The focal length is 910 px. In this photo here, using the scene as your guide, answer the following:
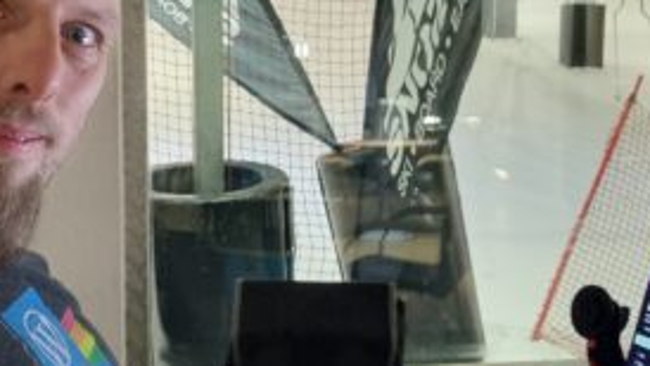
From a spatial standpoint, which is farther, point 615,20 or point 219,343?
point 615,20

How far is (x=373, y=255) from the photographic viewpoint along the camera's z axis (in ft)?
7.70

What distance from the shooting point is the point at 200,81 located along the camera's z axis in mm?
2071

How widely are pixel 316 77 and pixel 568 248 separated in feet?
2.96

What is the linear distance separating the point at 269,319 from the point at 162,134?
1.74ft

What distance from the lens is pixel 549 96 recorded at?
259 cm

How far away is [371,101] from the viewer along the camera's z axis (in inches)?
91.6

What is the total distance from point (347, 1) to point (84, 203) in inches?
36.5

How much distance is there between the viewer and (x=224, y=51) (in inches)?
83.0

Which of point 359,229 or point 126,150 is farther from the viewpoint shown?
point 359,229

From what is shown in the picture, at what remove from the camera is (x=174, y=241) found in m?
2.09

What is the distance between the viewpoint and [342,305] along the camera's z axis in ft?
5.77

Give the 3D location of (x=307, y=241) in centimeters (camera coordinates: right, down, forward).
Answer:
(-5, 14, 228)

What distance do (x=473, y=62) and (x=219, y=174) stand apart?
752 mm

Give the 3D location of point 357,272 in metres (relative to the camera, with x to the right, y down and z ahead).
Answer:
(0.08, 0.23, 2.33)

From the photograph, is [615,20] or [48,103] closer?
[48,103]

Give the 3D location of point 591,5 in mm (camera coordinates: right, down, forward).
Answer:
(775, -516, 2655)

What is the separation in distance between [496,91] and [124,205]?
1.14 meters

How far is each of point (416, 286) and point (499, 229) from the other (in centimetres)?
34

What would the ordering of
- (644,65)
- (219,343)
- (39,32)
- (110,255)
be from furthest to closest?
(644,65) → (219,343) → (110,255) → (39,32)

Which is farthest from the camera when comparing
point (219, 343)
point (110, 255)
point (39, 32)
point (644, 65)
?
point (644, 65)

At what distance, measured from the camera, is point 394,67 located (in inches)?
91.9

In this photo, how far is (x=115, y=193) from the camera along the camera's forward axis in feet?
5.71
